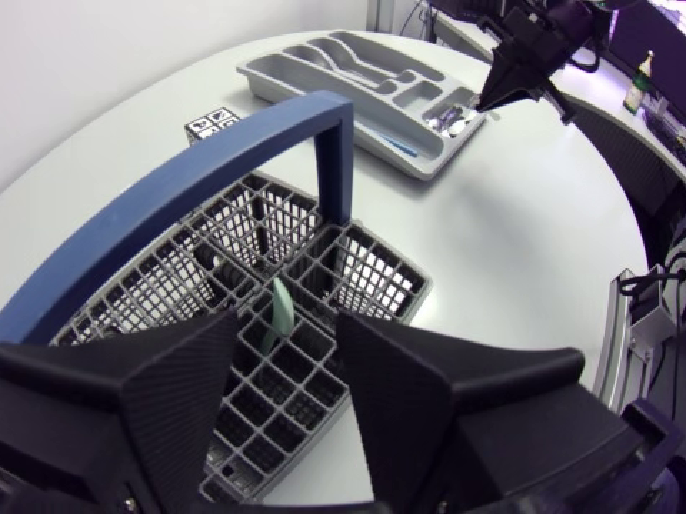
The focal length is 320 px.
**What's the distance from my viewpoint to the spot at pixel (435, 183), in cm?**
It's roughly 40.4 centimeters from the lens.

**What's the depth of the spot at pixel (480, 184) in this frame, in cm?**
Approximately 41.3 centimeters.

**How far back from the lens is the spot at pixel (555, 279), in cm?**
The depth is 34.0 centimeters.

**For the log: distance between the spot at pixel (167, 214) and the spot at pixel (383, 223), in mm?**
It comes to 299 millimeters.

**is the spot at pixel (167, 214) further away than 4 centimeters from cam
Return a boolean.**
True

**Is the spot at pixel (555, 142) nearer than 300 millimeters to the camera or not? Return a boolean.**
False

